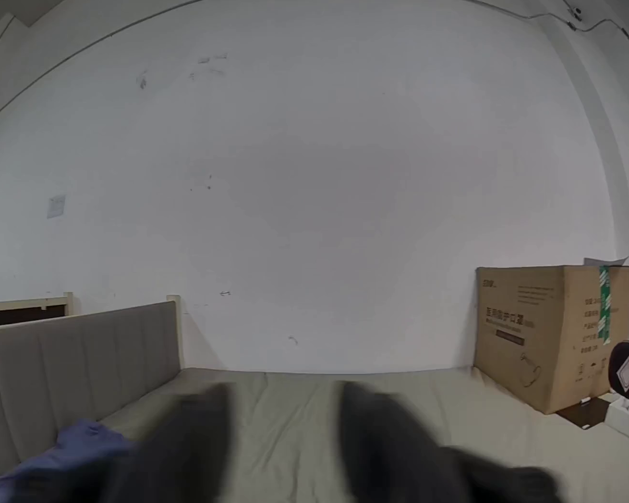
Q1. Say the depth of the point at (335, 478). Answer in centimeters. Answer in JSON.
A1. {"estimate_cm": 47.4}

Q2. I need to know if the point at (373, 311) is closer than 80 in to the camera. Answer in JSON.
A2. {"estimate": true}

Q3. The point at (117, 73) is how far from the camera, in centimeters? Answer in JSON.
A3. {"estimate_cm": 139.6}

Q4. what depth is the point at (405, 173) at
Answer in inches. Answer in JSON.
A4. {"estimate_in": 50.9}

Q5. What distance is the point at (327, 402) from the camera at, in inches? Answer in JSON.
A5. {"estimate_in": 35.2}

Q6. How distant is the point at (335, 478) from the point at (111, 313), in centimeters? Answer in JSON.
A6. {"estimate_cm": 86.3}

